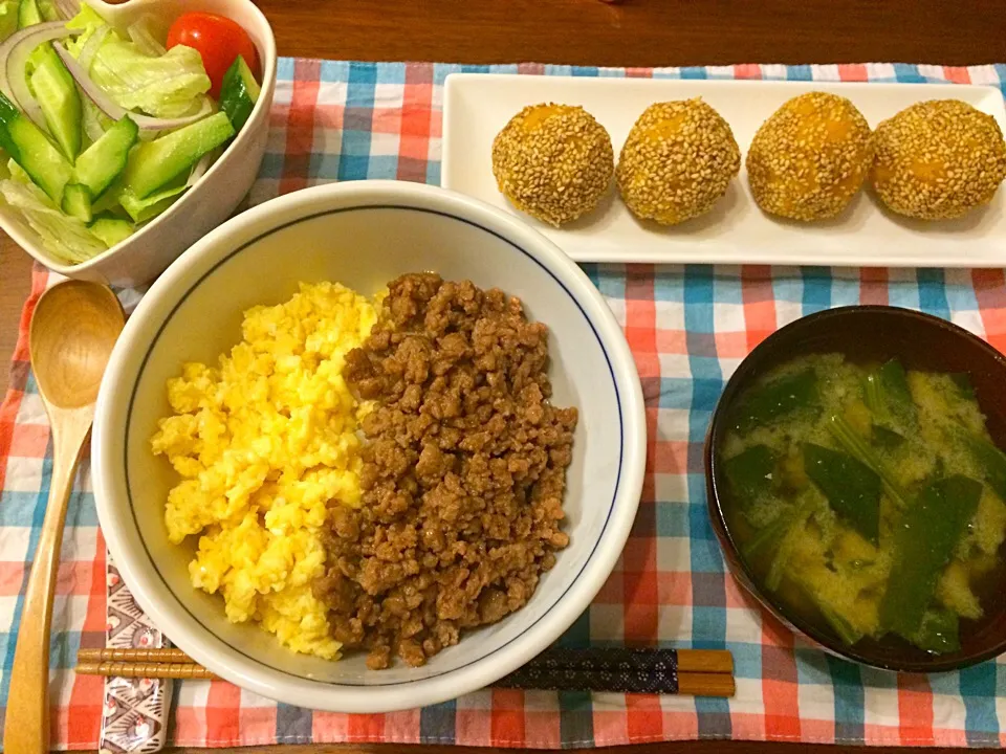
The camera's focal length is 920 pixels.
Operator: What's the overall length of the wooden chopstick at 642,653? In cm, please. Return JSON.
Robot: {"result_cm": 20.8}
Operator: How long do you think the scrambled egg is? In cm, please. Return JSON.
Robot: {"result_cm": 9.8}
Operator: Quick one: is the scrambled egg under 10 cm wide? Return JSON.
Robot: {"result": true}
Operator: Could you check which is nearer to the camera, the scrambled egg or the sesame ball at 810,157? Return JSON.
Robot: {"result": "scrambled egg"}
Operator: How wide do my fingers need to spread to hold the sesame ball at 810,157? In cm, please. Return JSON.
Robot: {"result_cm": 4.2}
